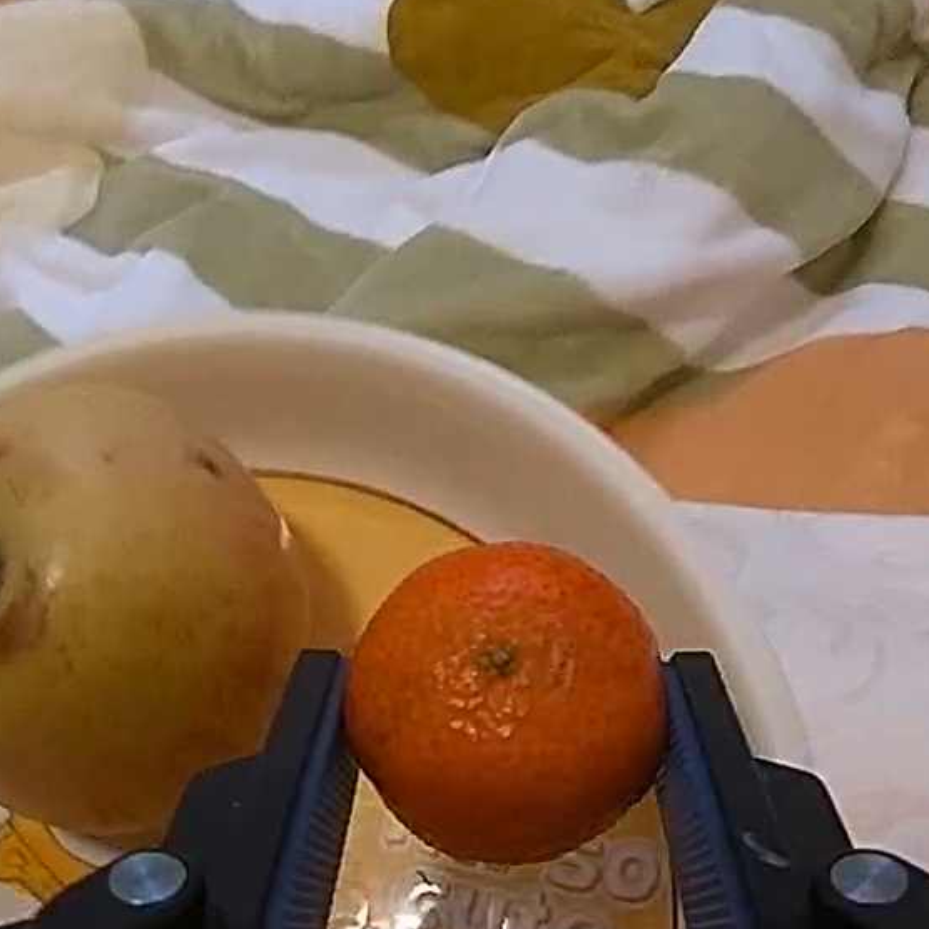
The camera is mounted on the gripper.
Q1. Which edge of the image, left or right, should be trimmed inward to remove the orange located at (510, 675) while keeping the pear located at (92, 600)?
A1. right

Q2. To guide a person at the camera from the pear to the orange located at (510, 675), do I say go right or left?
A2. right

